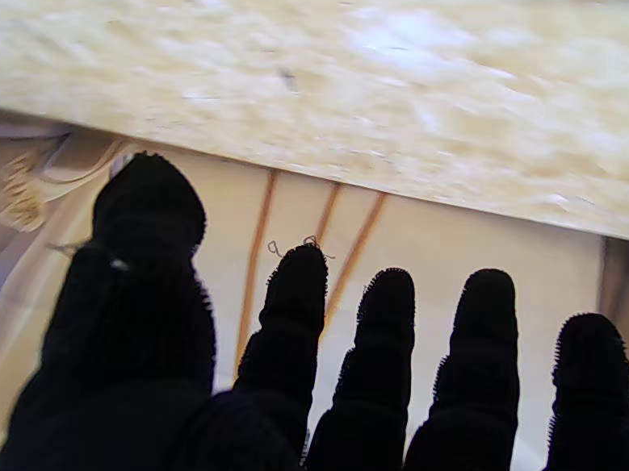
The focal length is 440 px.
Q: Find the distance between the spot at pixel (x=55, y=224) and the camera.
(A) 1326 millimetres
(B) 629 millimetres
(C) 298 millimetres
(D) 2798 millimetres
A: B
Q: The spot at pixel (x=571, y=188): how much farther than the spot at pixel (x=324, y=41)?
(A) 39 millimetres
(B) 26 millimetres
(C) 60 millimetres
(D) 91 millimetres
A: D
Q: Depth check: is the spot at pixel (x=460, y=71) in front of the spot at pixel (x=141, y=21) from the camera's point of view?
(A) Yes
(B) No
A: A
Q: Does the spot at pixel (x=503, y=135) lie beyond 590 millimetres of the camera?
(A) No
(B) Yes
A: A
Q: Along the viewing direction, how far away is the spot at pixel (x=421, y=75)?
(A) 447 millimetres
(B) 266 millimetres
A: B
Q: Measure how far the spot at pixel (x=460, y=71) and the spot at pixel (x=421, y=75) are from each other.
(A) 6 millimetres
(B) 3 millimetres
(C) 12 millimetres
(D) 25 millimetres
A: D
